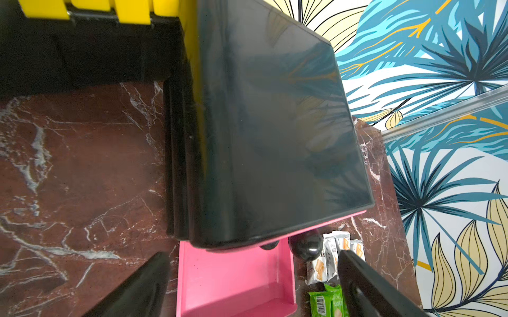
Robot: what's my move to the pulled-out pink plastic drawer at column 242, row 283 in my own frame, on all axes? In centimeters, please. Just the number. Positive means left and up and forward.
1.6, -18.5, 9.3
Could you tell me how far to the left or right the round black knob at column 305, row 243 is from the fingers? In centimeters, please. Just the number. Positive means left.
-4.7
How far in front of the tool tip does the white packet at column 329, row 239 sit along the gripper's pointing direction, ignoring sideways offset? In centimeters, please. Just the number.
19.4
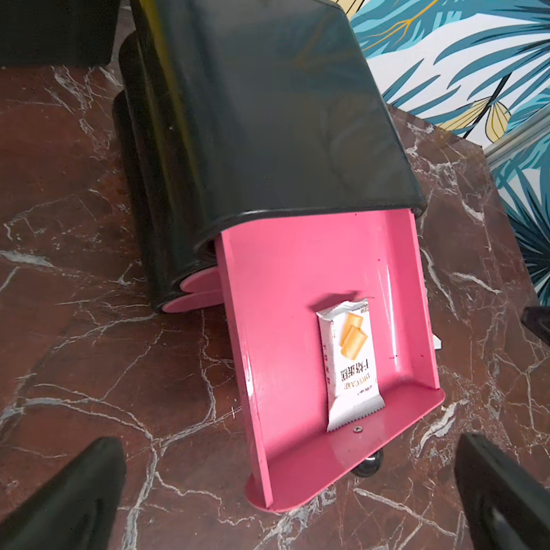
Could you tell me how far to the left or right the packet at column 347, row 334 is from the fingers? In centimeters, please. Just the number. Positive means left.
-4.4
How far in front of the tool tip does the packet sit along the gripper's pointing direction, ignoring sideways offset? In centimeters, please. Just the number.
14.4
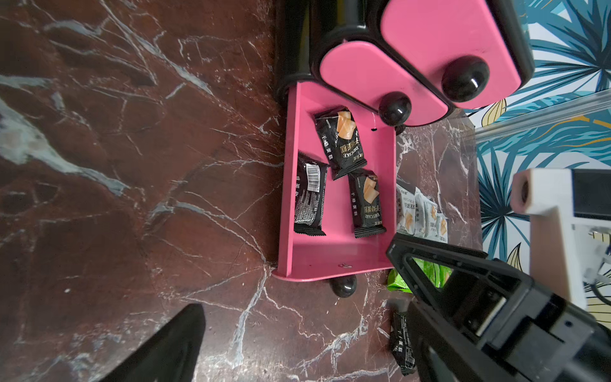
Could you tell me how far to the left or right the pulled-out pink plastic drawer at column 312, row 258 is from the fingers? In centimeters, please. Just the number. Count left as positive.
-0.9
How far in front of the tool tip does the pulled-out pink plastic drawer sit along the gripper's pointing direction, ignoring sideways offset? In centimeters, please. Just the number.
11.3
